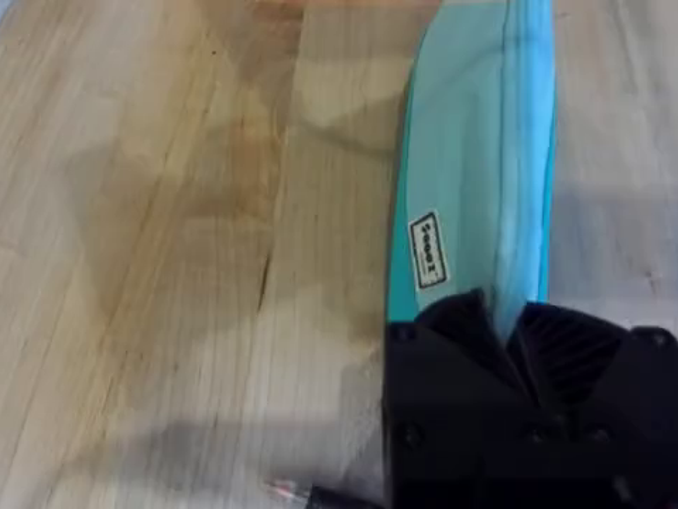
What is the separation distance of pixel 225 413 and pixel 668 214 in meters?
0.271

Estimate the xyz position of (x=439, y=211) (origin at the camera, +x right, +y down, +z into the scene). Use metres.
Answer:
(0.041, -0.017, 0.205)

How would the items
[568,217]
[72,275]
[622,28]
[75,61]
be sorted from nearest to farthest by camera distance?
[72,275], [568,217], [75,61], [622,28]

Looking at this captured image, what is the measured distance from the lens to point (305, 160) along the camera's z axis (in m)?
0.295

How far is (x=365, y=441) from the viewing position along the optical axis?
0.766ft

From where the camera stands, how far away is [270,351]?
0.817ft

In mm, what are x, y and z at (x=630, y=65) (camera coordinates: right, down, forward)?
(200, -130, 341)

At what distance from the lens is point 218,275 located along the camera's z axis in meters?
0.264

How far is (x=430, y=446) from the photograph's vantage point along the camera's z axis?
9.7 cm

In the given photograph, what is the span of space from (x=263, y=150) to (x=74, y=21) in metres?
0.150

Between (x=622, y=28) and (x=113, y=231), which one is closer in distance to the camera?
(x=113, y=231)

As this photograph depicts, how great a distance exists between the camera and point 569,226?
11.23 inches

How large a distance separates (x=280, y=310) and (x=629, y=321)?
0.599 ft

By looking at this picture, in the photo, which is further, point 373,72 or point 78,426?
point 373,72

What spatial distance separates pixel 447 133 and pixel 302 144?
113 mm

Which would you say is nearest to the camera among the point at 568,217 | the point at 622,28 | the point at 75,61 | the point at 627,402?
the point at 627,402

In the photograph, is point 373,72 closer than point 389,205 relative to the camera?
No

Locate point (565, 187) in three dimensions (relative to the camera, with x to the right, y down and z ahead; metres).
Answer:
(0.135, -0.040, 0.297)

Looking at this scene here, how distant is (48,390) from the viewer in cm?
23.8

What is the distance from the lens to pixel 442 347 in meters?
0.131

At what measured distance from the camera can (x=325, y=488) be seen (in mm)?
222

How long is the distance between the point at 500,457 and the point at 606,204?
0.250m

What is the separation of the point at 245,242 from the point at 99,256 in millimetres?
71
